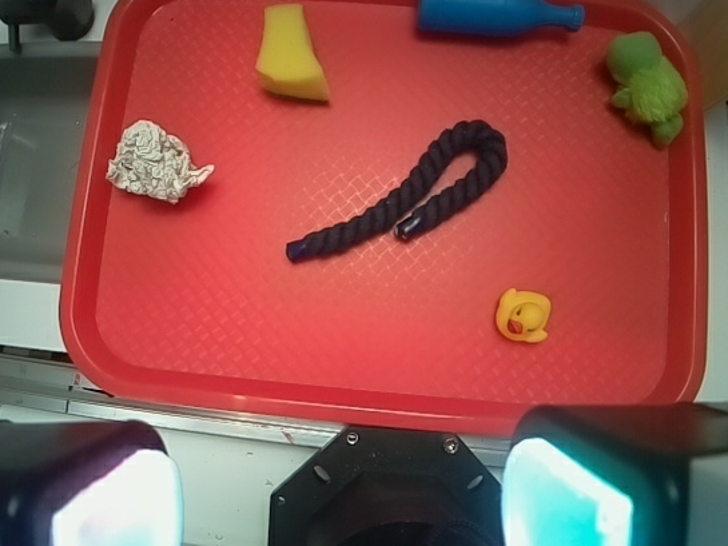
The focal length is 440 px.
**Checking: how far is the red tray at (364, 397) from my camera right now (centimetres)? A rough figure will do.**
28 centimetres from the camera.

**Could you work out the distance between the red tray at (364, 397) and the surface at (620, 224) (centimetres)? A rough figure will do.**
Roughly 21 centimetres in a straight line.

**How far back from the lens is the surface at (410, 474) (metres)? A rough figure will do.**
0.25 metres from the camera.

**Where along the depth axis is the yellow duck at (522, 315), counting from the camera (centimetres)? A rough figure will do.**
Looks like 27 centimetres.

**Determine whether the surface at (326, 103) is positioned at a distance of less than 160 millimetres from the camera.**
no

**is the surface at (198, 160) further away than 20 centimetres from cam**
yes

